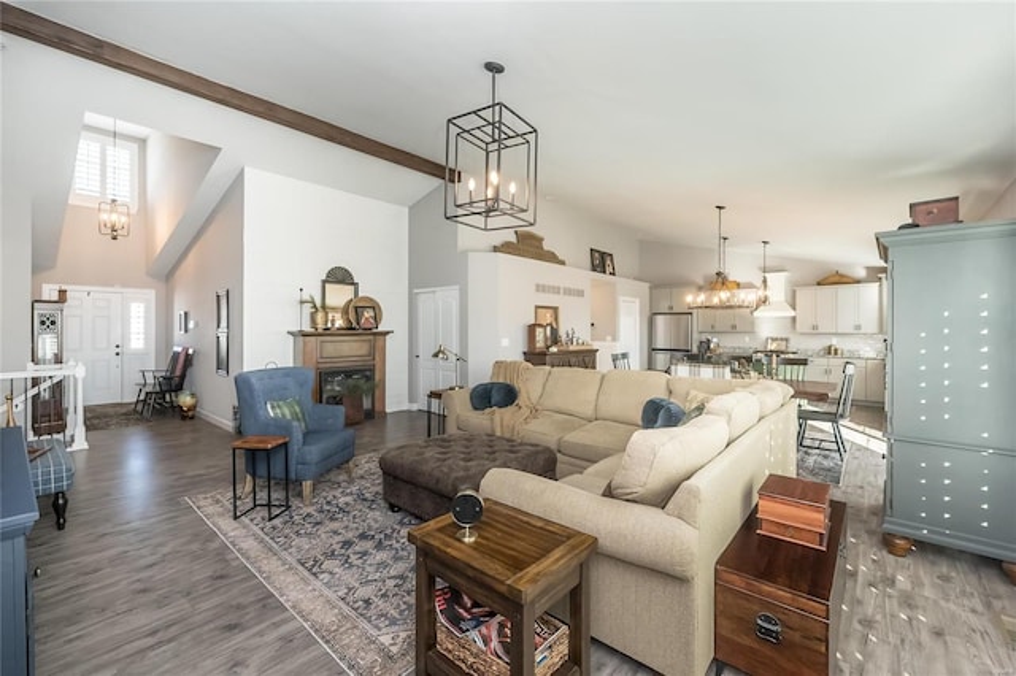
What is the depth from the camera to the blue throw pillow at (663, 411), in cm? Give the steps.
Edges: (640, 413), (685, 413)
Physical size parallel to the image plane ~ 28.9 cm
Size in the image = 685 - 640 = 45 px
Focal length ~ 450 px
Depth = focal length * physical size / size in the image = 450 * 28.9 / 45 = 289.0 cm
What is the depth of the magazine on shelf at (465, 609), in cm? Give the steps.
Edges: (435, 589), (490, 621)
Physical size parallel to the image plane ~ 23.3 cm
Size in the image = sqrt((490 - 435)**2 + (621 - 589)**2) = 64 px
Depth = focal length * physical size / size in the image = 450 * 23.3 / 64 = 163.8 cm
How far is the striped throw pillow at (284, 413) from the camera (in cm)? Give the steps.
Edges: (266, 405), (306, 423)
Physical size parallel to the image plane ~ 38.6 cm
Size in the image = sqrt((306 - 266)**2 + (423 - 405)**2) = 44 px
Depth = focal length * physical size / size in the image = 450 * 38.6 / 44 = 394.8 cm
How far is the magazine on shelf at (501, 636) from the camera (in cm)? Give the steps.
Edges: (466, 634), (568, 633)
Physical size parallel to the image plane ~ 34.7 cm
Size in the image = sqrt((568 - 466)**2 + (634 - 633)**2) = 102 px
Depth = focal length * physical size / size in the image = 450 * 34.7 / 102 = 153.1 cm
